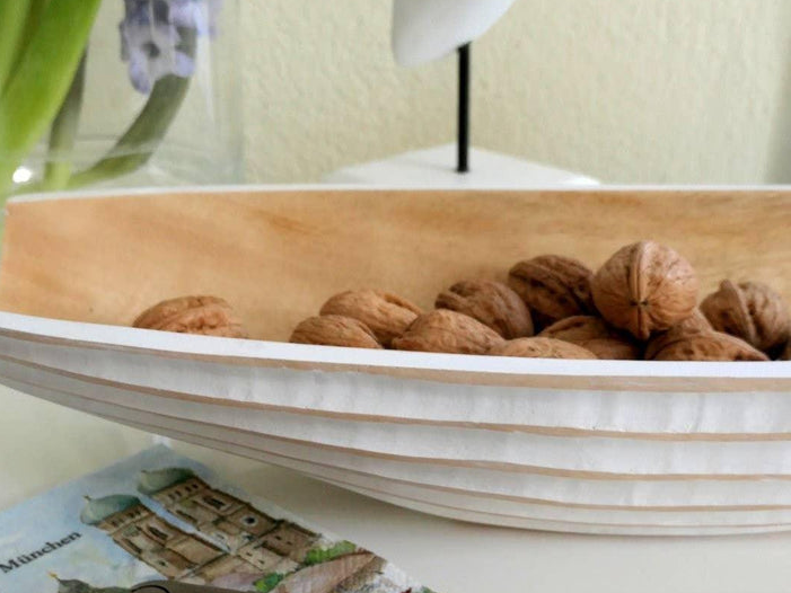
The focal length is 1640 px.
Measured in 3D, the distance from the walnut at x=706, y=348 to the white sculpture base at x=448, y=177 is 10.7 inches.
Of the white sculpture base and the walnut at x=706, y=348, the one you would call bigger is the white sculpture base.
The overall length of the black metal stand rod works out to 2.4 inches.
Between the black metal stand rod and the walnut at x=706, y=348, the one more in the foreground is the walnut.
